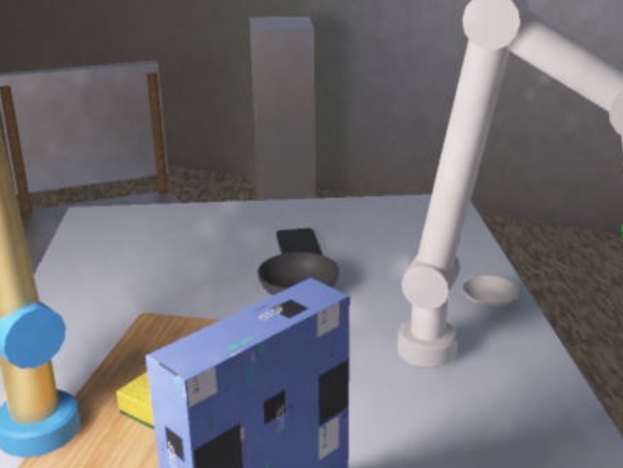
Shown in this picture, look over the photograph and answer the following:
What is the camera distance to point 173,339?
116.4 cm

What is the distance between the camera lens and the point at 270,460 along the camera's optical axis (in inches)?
29.17

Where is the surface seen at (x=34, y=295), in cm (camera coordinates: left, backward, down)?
(30.2, -89.4, 6.7)

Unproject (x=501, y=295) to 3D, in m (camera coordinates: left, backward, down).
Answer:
(-0.301, -1.253, 0.098)

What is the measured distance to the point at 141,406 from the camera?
977mm

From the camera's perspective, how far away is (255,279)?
52.17 inches

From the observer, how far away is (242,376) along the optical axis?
2.230 ft

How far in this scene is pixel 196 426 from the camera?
2.161 ft

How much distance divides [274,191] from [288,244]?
151.2cm

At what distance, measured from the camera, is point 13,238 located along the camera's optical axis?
85.2 centimetres

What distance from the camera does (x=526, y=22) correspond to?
0.875 meters

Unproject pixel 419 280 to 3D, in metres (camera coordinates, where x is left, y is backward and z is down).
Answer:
(-0.141, -1.039, 0.061)

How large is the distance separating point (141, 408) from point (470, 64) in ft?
1.854

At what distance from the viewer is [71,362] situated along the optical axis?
3.663 ft
